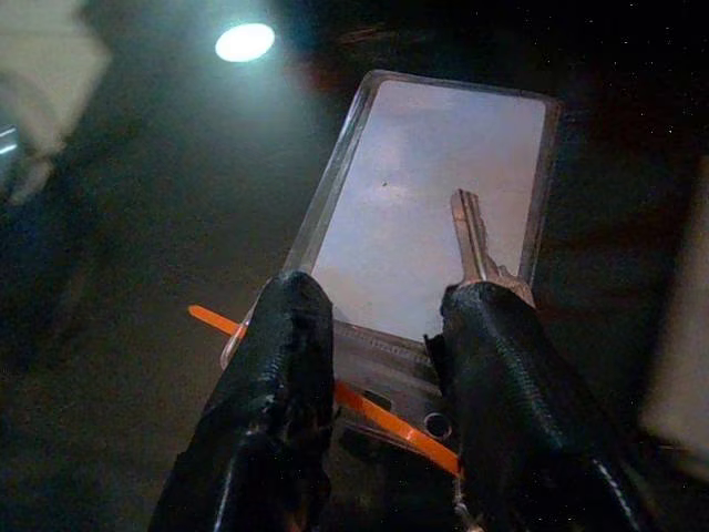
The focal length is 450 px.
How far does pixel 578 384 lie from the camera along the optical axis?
0.213ft

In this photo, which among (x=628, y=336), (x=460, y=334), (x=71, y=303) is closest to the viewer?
(x=460, y=334)

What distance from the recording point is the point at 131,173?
0.171 meters

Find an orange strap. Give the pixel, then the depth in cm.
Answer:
(382, 413), 9.3 cm

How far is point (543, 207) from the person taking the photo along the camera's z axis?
0.122 meters

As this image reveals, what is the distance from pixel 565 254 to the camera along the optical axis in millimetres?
117

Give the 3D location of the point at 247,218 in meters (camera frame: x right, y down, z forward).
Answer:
(-0.033, -0.014, 0.145)

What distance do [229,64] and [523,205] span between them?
14.0 centimetres

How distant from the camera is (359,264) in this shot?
0.407ft

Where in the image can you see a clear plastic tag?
[432, 200]

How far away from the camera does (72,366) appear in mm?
136

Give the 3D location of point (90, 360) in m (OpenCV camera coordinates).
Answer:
(-0.080, 0.031, 0.136)

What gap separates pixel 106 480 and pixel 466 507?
9.9 cm

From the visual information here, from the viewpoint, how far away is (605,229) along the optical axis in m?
0.121

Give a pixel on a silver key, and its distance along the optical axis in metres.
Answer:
(475, 237), 0.120 metres

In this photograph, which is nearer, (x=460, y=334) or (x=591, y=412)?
(x=591, y=412)

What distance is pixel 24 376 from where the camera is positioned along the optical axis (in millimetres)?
138

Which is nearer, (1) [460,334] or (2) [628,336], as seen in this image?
(1) [460,334]

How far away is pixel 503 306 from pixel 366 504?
5.3 cm
